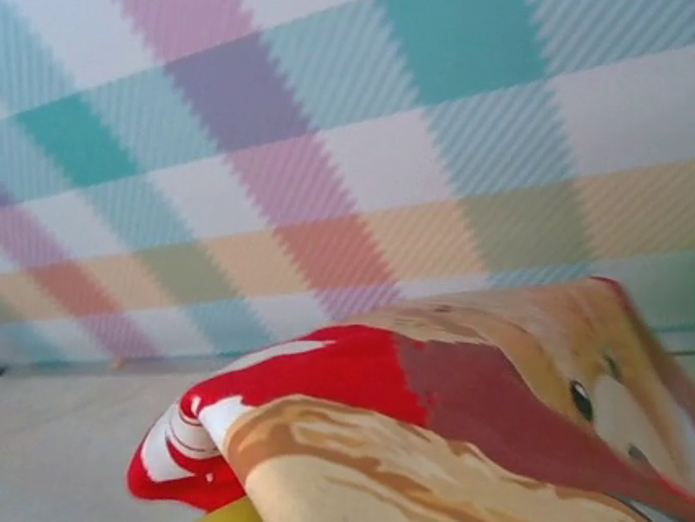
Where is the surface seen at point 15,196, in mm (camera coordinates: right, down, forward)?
(-333, -65, 635)

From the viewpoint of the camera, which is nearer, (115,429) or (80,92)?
(80,92)

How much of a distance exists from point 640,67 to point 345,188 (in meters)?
0.232

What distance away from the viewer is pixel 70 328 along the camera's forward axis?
0.811 m

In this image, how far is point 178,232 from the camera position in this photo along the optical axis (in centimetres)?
61.7

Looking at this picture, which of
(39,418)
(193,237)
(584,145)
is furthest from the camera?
(39,418)

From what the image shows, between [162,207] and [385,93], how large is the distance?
0.258 meters

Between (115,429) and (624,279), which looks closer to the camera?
(624,279)

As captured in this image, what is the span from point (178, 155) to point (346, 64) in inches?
7.12

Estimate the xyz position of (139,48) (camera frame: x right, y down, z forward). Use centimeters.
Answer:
(-15.3, -15.7, 46.9)

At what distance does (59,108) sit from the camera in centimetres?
53.3

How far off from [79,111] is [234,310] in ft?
0.858

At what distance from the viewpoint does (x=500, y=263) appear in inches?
21.58

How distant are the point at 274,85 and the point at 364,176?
0.101m

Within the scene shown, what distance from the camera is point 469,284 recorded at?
0.576 metres

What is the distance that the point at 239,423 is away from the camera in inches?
3.14

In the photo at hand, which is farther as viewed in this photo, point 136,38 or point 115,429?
point 115,429

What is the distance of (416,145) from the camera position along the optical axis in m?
0.477

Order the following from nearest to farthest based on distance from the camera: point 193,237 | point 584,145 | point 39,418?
1. point 584,145
2. point 193,237
3. point 39,418

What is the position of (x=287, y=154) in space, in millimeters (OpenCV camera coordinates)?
(-48, -85, 512)

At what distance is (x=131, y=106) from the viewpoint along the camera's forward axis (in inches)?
20.19

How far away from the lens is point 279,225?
577 mm

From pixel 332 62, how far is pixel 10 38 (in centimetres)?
25.8
